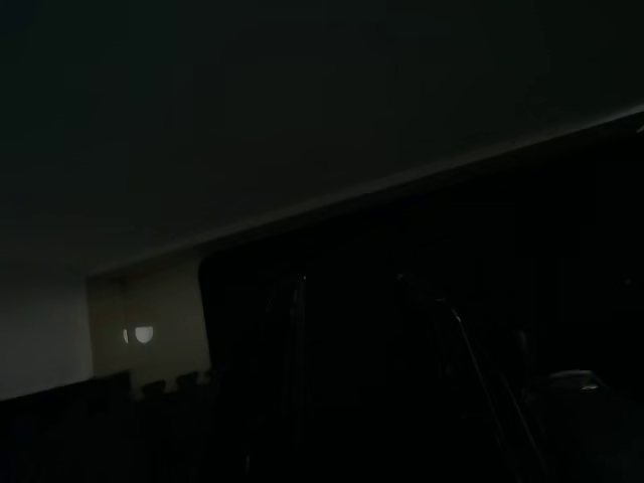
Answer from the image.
**Is pixel column 549, row 23 or pixel column 89, row 28 the nearer one? Answer in a sentence.**
Between pixel column 549, row 23 and pixel column 89, row 28, the one that comes first in depth is pixel column 89, row 28.

**If I'm looking through this camera, how far away is pixel column 224, row 19? Measure in centimetres. Answer in a sentence.**
From the viewpoint of this photo, pixel column 224, row 19 is 23.8 centimetres away.

**Estimate how far pixel column 549, row 23 lies from pixel column 292, row 17 in the physical scene. Measure in centimetres. Answer in a sentence.**
The distance of pixel column 292, row 17 from pixel column 549, row 23 is about 21.6 centimetres.

